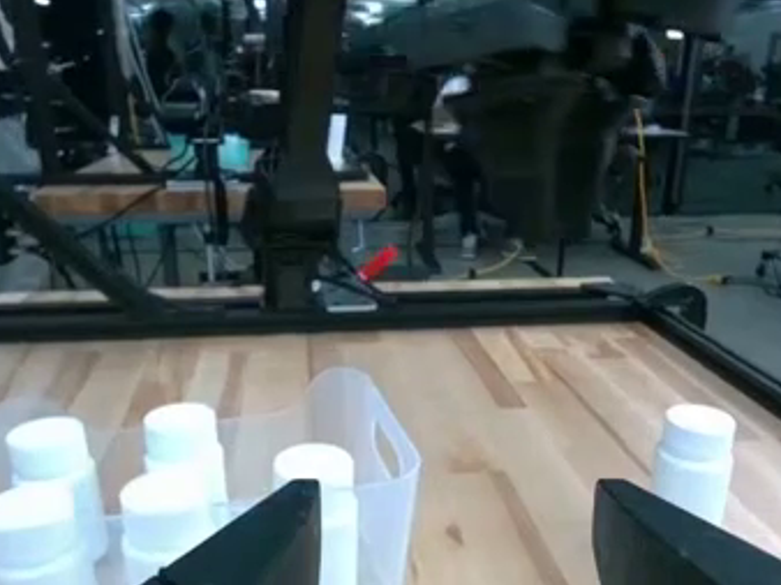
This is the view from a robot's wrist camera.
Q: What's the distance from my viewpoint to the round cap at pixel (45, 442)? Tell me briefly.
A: Maybe 11.5 in.
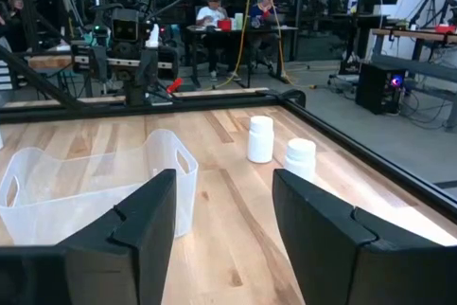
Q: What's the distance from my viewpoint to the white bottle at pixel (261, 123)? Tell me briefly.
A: Maybe 19.4 in.
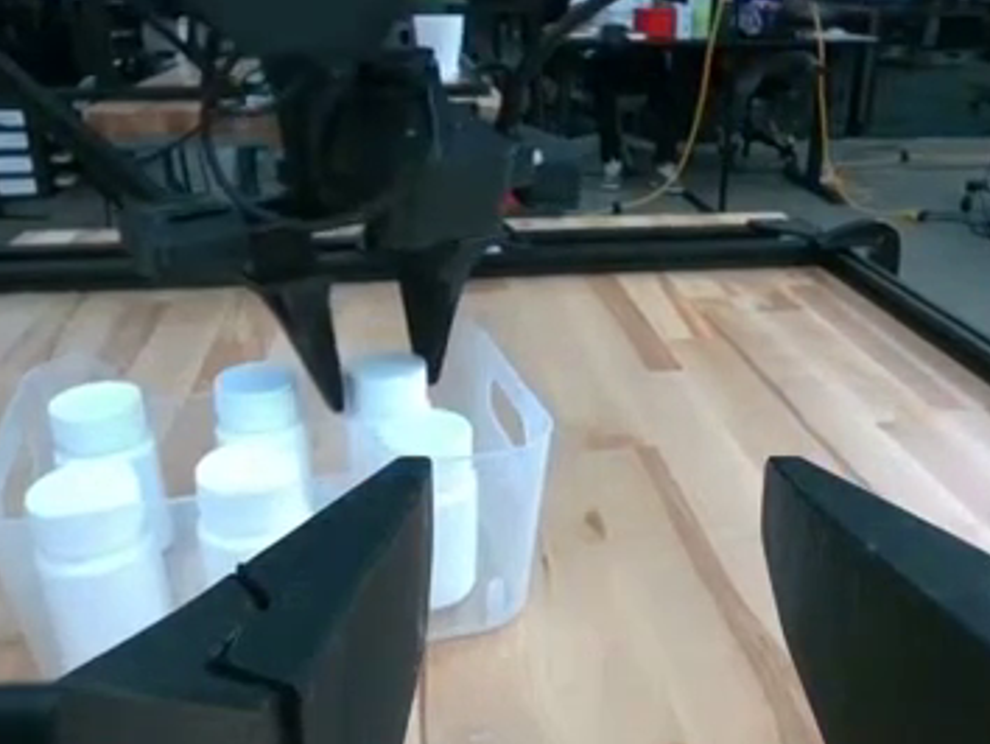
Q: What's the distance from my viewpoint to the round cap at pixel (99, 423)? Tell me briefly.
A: Maybe 11.5 in.
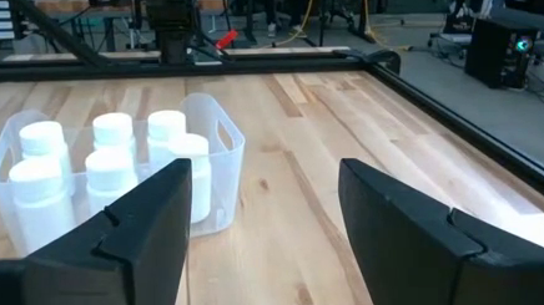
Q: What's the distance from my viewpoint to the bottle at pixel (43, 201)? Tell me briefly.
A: Maybe 11.1 in.
